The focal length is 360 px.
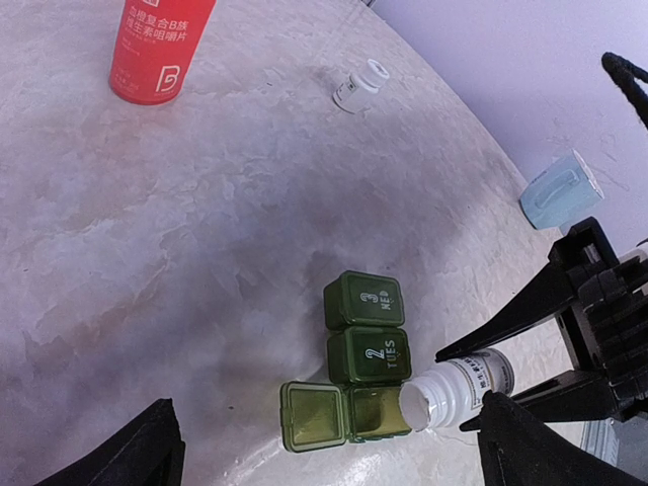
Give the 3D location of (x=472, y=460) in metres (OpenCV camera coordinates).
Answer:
(0.101, 0.149, 0.201)

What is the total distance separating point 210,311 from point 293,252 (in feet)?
0.21

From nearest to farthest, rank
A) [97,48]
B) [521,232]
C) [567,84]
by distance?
[97,48] < [521,232] < [567,84]

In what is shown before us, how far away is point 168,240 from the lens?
0.17 m

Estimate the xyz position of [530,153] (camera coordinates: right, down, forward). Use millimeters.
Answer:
(390, -172, 590)

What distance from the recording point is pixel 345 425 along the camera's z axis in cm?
14.5

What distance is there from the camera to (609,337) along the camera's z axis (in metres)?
0.07

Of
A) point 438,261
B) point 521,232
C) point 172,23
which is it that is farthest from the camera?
point 521,232

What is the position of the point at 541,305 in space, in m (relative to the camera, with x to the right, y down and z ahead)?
(0.098, 0.028, 0.140)

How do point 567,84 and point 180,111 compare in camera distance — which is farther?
point 567,84

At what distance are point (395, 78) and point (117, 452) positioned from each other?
47.8cm

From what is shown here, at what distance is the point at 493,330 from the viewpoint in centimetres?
15.5

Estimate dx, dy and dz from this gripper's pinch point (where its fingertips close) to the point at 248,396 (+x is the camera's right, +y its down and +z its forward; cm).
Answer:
(-3.7, 2.0, 5.9)

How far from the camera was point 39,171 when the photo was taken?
142 millimetres

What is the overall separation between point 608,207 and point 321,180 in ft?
1.98

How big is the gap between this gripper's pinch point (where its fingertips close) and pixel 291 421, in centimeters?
3.6

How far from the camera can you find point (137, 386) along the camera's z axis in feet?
0.42

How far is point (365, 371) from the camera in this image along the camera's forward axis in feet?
0.54

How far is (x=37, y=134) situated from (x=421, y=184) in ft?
1.01

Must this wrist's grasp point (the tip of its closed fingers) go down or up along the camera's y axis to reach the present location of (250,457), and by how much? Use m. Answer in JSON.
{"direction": "down", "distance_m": 0.045}

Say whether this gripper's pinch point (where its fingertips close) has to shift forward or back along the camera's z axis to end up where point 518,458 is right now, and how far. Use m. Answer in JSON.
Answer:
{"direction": "back", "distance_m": 0.025}

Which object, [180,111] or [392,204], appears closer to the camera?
[180,111]

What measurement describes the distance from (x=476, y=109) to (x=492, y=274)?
17.21 inches

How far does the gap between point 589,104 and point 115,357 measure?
723mm

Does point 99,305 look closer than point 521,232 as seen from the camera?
Yes

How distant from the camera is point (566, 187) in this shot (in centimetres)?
38.4

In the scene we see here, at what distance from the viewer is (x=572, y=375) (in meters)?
0.14
